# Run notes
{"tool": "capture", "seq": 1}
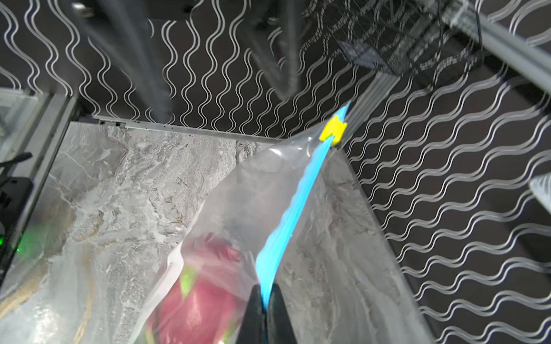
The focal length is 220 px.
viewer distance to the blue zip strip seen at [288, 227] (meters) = 0.100
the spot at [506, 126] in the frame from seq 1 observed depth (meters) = 0.419
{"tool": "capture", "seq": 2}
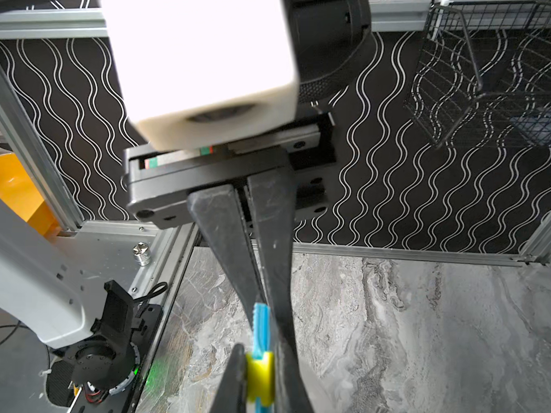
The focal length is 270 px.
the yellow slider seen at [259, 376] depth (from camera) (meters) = 0.083
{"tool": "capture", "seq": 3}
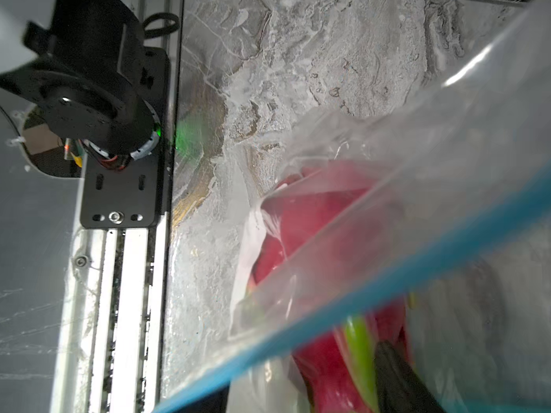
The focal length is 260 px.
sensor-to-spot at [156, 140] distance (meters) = 0.293
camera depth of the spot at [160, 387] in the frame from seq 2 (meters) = 0.383
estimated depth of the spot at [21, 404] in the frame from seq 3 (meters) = 0.256
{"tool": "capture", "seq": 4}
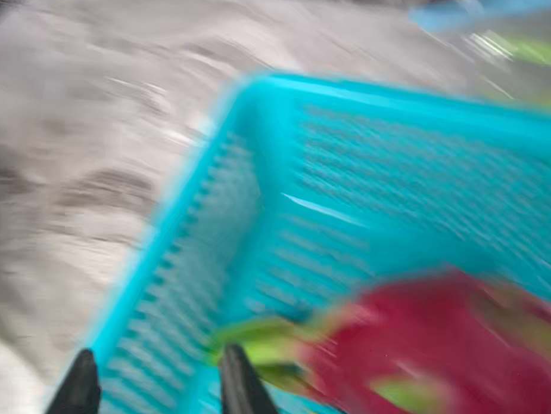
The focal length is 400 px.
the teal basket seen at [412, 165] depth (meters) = 0.318
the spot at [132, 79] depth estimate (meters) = 0.472
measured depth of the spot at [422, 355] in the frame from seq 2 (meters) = 0.426
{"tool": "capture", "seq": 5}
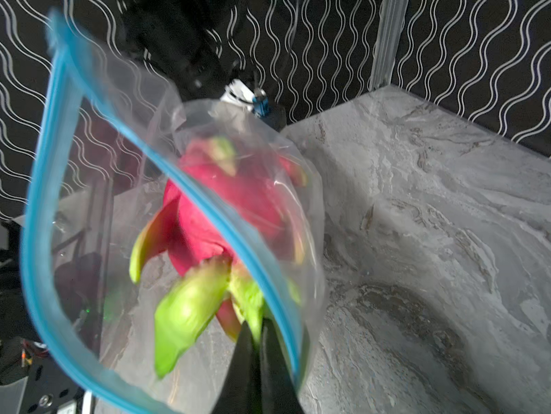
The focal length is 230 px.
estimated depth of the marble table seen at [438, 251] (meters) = 0.327
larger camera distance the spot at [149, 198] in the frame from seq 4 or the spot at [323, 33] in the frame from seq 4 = spot at [323, 33] in the frame from seq 4
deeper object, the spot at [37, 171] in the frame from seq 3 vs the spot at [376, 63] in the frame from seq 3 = spot at [376, 63] in the frame from seq 3
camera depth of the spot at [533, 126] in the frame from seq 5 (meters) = 0.430
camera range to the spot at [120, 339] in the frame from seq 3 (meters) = 0.271
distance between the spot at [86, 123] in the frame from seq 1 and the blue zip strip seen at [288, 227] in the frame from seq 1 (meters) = 0.532
